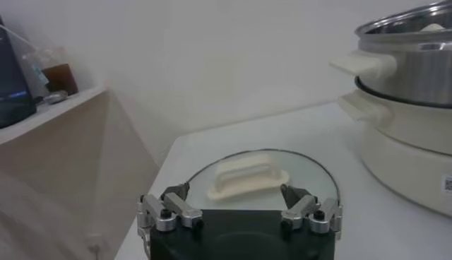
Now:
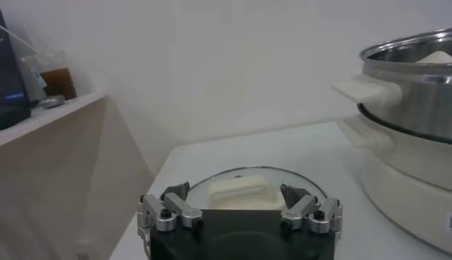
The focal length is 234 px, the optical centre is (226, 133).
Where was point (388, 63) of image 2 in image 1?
[383, 36]
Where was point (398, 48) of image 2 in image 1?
[393, 24]
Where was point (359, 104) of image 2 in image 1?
[356, 79]
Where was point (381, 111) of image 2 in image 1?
[377, 84]
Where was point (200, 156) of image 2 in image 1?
[204, 143]
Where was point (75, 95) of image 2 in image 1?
[76, 90]
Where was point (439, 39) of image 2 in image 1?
[433, 12]
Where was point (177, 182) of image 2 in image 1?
[183, 169]
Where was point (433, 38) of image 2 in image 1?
[427, 12]
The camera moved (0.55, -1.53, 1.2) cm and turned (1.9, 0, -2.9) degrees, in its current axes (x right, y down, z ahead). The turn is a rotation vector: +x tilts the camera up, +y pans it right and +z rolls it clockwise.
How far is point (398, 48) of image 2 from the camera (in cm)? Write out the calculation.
Same point in image 1: (393, 24)
Lens distortion: small
With the camera's turn undone = (393, 24) rotated by (-1.9, 0, 2.9) degrees = (396, 42)
Disparity in y = 42 - 48 = -6 px, too small to triangulate
Depth ≈ 36.1 cm
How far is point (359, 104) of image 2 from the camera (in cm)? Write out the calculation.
Same point in image 1: (356, 79)
Lens distortion: small
With the camera's turn undone = (356, 79) rotated by (-1.9, 0, 2.9) degrees = (357, 94)
Disparity in y = 94 - 104 = -10 px
Pixels from centre = 94 - 133 = -39 px
Depth = (focal length · move down - pixels from centre · move ahead) / disparity = (234 · (-1.53) - (-39) · 1.2) / (-10) = (-358.02 - (-46.8)) / (-10) = -311.22 / (-10) = 31.1 cm
